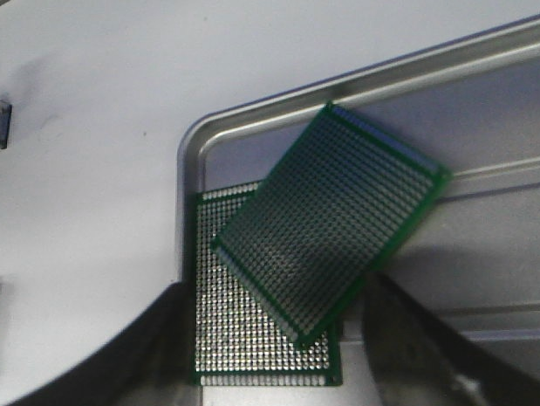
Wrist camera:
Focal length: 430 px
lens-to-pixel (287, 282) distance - 16 cm
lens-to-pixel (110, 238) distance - 22 cm
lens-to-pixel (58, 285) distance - 22 cm
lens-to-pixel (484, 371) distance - 7 cm
